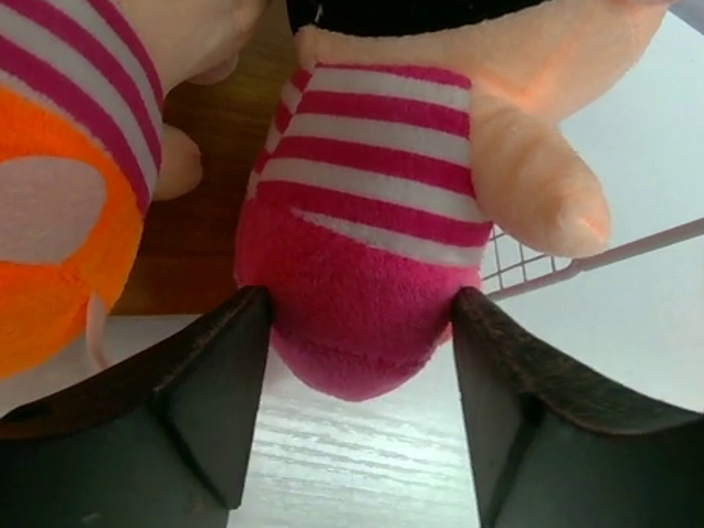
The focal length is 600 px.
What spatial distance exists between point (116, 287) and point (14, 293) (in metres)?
0.032

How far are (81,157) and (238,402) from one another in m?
0.053

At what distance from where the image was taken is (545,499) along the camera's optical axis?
0.067 metres

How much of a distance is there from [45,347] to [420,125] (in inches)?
3.45

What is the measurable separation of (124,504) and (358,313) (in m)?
0.071

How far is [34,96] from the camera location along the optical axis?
95 millimetres

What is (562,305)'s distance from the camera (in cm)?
27.9

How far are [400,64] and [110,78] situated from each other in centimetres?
6.1

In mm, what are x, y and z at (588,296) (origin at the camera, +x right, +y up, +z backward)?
(117, -16, -289)

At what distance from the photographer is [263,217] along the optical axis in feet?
0.467

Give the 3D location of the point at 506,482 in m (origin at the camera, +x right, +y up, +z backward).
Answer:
(0.022, -0.031, -0.084)

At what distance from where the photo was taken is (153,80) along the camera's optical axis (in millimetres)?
130

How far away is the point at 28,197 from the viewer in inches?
3.44

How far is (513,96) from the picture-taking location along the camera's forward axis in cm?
13.3

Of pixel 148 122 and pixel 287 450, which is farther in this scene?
pixel 287 450

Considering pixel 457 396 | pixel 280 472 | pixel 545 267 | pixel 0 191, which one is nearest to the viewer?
pixel 0 191

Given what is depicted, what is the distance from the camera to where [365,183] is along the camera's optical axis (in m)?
0.129

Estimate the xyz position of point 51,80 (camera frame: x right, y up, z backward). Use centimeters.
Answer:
(-4.9, 3.0, -9.8)

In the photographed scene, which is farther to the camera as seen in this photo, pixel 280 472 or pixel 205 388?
pixel 280 472

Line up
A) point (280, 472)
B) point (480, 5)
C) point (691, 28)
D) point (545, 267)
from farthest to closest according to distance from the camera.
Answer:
point (691, 28) > point (545, 267) > point (280, 472) > point (480, 5)

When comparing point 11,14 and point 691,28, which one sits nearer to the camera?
point 11,14

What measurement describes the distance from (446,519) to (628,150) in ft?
0.773

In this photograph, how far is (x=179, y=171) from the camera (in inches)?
6.84
